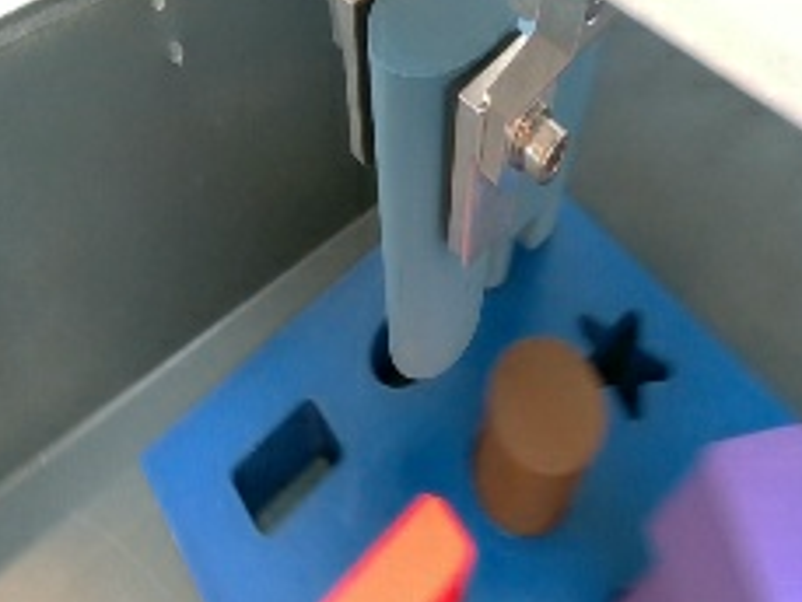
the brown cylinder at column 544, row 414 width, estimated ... 4 cm
